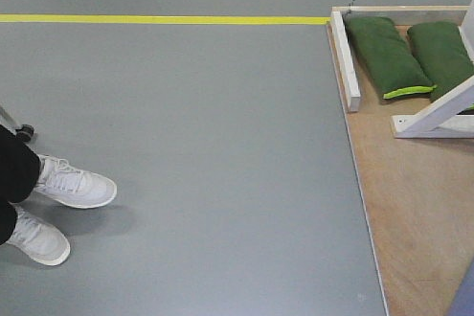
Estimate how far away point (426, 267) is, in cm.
134.3
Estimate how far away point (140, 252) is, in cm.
140.2
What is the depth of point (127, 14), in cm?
210.7
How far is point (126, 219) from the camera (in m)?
1.478
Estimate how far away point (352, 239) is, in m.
1.407
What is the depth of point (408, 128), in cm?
161.7
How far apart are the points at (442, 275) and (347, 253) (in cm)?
26.7
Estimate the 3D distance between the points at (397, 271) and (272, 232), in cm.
37.5
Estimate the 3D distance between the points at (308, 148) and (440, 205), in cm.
45.7
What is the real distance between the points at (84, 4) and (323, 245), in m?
1.549
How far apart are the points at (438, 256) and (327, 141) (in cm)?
51.4
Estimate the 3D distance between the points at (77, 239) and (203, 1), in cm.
126.0
